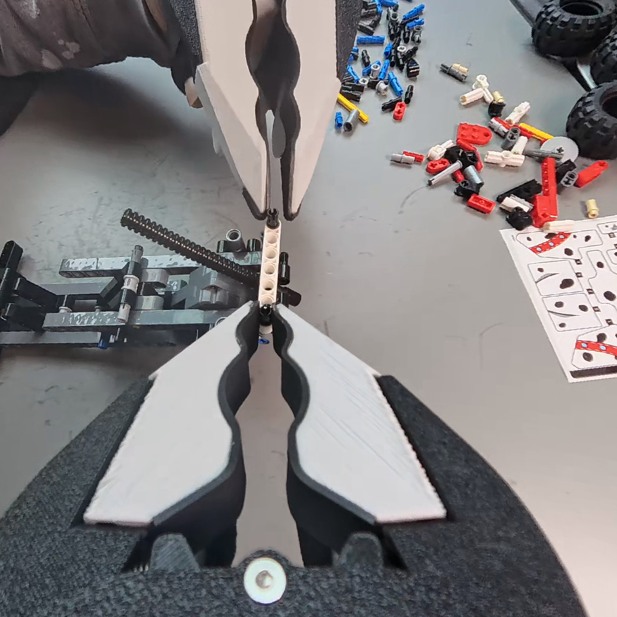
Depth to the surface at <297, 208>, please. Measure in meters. Its depth is about 0.177 m.
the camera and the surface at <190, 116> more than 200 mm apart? Yes
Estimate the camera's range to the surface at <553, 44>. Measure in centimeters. Around 34.2 cm.
